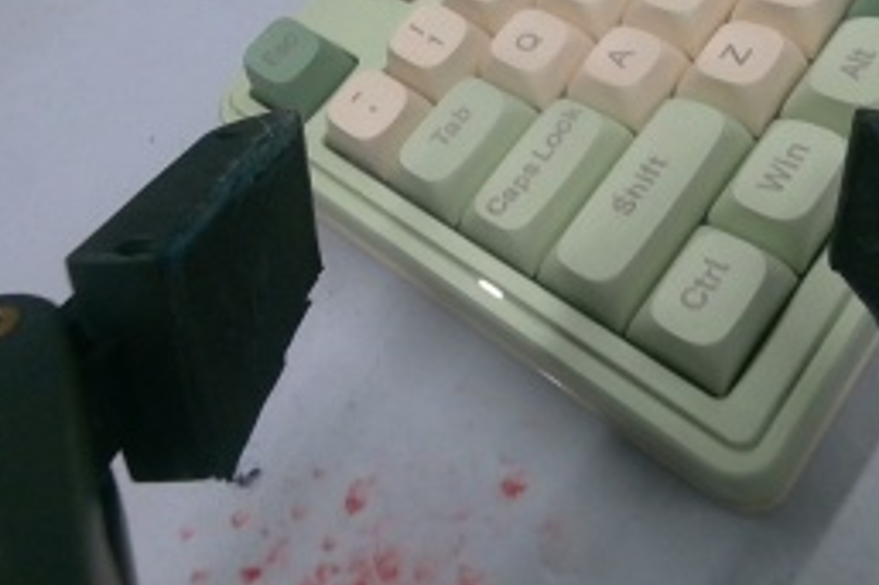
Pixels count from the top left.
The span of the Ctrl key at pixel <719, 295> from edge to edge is 1.7 centimeters.
